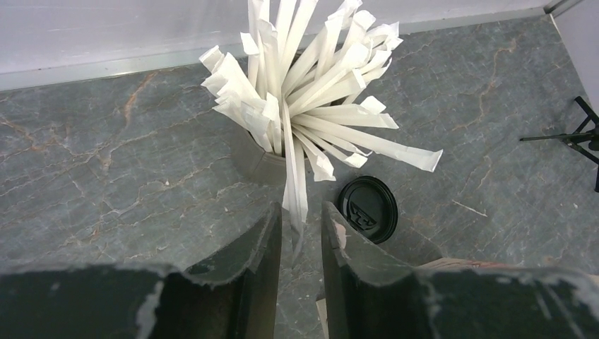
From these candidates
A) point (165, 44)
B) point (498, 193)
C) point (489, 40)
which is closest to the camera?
point (165, 44)

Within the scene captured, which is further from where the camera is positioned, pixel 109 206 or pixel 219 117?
pixel 219 117

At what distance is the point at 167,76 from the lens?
406mm

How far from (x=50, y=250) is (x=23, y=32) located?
9.30 inches

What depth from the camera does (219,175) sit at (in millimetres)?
398

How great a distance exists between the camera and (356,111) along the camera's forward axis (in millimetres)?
223

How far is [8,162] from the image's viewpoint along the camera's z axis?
34.3cm

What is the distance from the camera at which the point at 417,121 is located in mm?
494

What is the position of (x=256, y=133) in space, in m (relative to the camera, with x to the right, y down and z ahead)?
(-0.033, -0.025, 0.208)

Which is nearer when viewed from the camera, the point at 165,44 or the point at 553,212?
the point at 165,44

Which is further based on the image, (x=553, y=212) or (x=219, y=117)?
(x=553, y=212)

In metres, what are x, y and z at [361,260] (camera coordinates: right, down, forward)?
(0.015, 0.023, 0.079)

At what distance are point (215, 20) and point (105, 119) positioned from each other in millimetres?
186

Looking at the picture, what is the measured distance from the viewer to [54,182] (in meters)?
0.350

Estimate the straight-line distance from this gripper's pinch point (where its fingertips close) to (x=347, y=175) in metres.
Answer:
0.301

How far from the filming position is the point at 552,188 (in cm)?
54.0

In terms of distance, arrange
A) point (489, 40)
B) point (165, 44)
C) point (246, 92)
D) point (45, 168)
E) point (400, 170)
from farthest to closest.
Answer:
point (489, 40) > point (400, 170) > point (165, 44) > point (45, 168) > point (246, 92)

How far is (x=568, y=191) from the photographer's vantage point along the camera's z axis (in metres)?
0.549

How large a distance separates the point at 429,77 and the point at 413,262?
30.7 cm

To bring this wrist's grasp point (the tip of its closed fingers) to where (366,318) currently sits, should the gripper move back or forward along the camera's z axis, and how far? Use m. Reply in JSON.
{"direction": "back", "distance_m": 0.097}

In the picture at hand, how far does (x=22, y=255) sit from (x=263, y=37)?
355 millimetres

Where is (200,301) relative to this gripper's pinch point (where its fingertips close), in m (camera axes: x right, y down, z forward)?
(-0.013, 0.000, -0.106)

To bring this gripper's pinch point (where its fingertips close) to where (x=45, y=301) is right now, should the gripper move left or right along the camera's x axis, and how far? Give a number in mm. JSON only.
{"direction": "left", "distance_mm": 25}

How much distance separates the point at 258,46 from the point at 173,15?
22.0 cm

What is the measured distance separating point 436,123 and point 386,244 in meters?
0.219

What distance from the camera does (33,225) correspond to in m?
0.337

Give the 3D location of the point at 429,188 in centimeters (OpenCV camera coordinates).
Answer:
(19.4, 2.9, 47.5)
